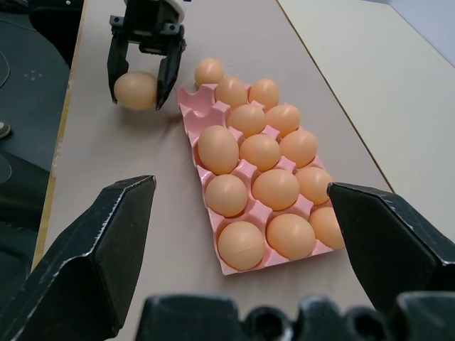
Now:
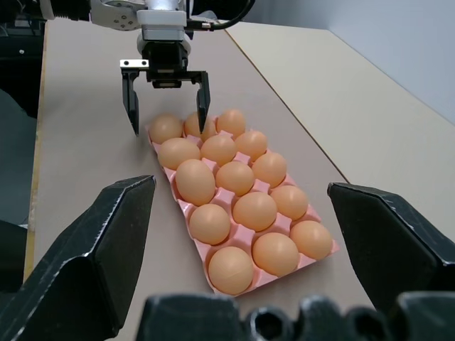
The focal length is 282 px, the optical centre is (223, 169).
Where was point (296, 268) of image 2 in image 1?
[310, 254]
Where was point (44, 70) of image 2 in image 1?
[82, 19]
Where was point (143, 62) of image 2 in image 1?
moved
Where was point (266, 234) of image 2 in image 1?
[284, 214]
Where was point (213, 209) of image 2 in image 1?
[232, 181]
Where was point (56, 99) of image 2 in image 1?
[91, 49]
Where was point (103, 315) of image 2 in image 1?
on the gripper
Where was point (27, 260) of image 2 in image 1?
[45, 204]
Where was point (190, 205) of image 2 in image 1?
[209, 173]
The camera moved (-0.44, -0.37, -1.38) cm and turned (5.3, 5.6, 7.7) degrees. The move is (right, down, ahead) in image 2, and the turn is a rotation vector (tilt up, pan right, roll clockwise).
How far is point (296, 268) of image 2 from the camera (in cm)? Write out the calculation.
Same point in image 1: (310, 254)
Lens distortion: small
Corrected for the turn = (310, 254) rotated by (-5.3, -5.6, -7.7) degrees = (295, 270)
Shift in y = 270 - 268 = 2 px, too small to triangulate
Depth: about 25.6 cm
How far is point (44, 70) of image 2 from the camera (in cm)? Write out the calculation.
Same point in image 1: (82, 19)
Lens distortion: small
Corrected for the turn = (82, 19) rotated by (-5.3, -5.6, -7.7) degrees = (35, 65)
Shift in x = 35 - 44 = -9 px, too small to triangulate
Depth: about 44.6 cm
